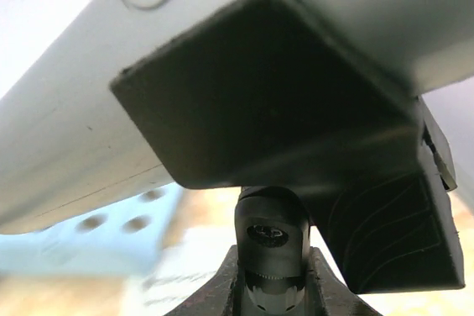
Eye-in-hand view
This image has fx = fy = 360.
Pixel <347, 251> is 251 millimeters above the table.
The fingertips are 209 millimeters off the table.
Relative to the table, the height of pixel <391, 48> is 309 millimeters.
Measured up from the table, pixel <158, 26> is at 309 millimeters.
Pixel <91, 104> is 294 millimeters above the table.
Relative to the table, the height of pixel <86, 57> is 302 millimeters.
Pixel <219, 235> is 0 millimeters above the table.
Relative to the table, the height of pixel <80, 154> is 282 millimeters.
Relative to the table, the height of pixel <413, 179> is 276 millimeters.
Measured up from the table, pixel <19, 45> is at 76 millimeters.
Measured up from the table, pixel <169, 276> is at 0 millimeters.
